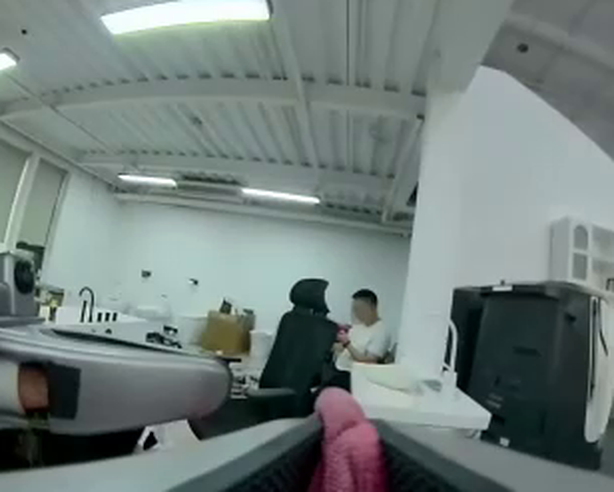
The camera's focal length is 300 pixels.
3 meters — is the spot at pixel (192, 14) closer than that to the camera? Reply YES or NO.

YES

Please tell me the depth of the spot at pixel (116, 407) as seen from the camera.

about 0.10 meters

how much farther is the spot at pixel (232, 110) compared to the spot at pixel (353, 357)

about 1.01 meters

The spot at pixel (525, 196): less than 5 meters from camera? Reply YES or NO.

YES

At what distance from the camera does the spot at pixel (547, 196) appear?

about 2.32 meters

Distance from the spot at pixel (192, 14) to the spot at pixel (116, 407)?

about 2.05 meters

